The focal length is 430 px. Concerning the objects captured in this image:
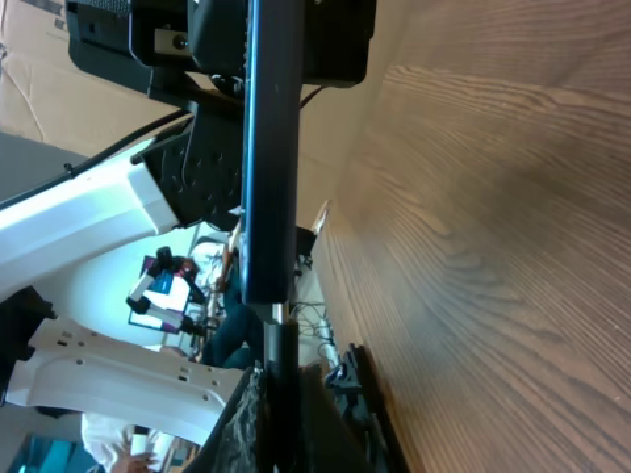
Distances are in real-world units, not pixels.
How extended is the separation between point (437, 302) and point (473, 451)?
5.85 inches

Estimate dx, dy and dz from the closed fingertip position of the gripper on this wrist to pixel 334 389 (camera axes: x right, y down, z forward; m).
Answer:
(0.027, 0.151, 0.423)

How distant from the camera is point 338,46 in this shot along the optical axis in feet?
0.556

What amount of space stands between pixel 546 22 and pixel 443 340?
1.061 ft

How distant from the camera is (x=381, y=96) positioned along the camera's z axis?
2.667 feet

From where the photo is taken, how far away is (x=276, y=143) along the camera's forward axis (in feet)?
0.219

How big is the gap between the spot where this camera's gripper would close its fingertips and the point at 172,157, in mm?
204

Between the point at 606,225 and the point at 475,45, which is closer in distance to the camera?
the point at 606,225

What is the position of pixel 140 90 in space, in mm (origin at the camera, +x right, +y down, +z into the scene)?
(-106, -88, 250)

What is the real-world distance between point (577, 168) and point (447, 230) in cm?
15.9

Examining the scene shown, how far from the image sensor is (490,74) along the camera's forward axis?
0.482 m

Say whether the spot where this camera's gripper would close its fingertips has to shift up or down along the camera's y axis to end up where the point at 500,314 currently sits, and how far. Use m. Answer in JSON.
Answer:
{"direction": "down", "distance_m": 0.031}

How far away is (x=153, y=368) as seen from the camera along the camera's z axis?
36.6 centimetres

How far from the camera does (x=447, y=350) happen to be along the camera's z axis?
1.361 feet

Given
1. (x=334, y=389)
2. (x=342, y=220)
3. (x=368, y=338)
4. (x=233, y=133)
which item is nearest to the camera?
(x=233, y=133)

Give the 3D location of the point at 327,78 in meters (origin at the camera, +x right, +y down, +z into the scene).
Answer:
(0.005, -0.063, 0.169)

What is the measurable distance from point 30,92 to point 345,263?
0.656 m

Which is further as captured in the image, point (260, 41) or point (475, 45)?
point (475, 45)

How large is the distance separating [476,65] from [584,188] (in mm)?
261

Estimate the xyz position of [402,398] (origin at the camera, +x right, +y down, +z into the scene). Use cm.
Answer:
(9.3, 17.3, 46.0)

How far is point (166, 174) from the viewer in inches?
10.43

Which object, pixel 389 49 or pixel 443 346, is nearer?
pixel 443 346

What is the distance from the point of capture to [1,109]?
76.1cm

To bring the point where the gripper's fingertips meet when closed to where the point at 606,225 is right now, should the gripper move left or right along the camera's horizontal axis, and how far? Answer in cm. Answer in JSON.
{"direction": "right", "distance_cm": 20.2}

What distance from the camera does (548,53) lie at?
401mm

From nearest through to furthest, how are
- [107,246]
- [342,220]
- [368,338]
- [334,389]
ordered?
[107,246], [334,389], [368,338], [342,220]

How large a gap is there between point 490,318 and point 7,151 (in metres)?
4.178
